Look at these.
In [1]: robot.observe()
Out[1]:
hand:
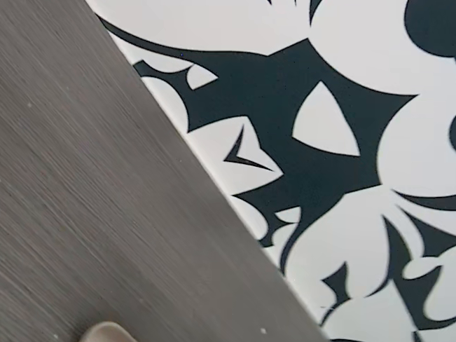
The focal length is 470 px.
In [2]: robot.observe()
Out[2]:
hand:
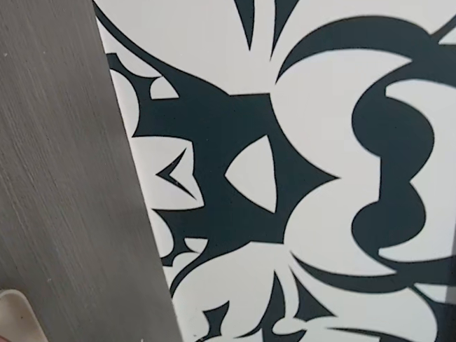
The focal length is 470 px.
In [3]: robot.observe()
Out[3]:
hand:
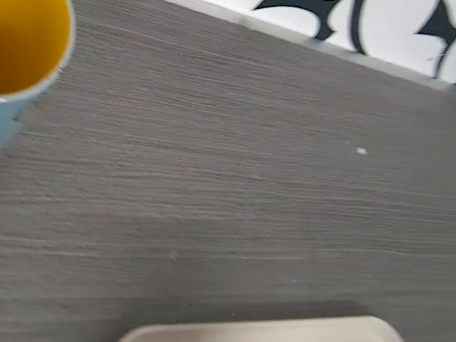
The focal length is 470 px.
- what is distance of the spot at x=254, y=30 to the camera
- 481 mm
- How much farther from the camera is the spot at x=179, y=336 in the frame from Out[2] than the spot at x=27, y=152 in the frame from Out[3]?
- 536 mm
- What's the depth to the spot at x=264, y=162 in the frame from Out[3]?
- 424 mm
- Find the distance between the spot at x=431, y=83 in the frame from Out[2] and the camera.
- 530 mm
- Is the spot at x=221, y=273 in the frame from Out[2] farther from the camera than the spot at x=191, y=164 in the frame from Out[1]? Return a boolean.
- true
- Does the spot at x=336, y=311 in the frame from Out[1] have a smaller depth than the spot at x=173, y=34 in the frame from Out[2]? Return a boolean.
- false
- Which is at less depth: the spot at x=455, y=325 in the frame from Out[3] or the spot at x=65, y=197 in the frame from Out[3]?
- the spot at x=65, y=197 in the frame from Out[3]
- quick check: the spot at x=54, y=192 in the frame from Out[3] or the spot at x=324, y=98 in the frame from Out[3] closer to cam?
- the spot at x=54, y=192 in the frame from Out[3]
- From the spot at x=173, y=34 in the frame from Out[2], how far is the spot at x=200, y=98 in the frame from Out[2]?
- 85 mm
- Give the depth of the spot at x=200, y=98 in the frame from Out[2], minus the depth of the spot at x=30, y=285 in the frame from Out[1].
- 250 mm
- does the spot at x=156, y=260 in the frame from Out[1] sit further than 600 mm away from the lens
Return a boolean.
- false
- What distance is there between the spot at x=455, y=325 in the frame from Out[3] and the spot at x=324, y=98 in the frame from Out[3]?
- 230 mm
